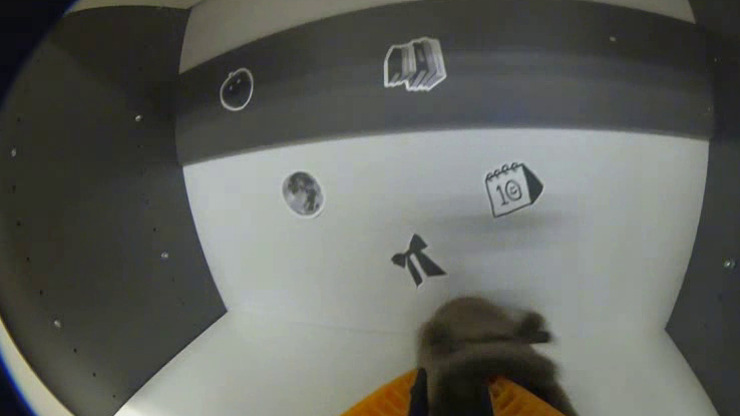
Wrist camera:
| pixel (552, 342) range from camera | 9 in |
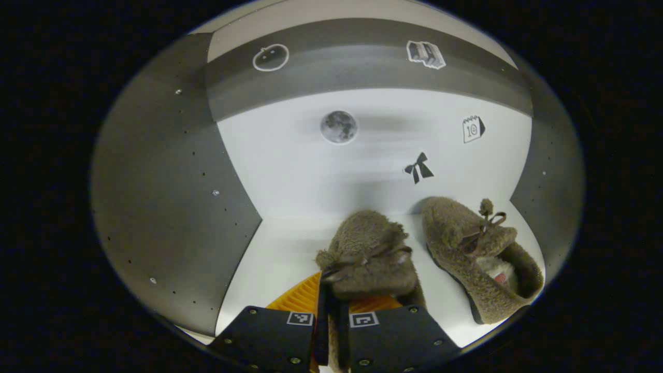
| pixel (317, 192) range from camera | 9 in |
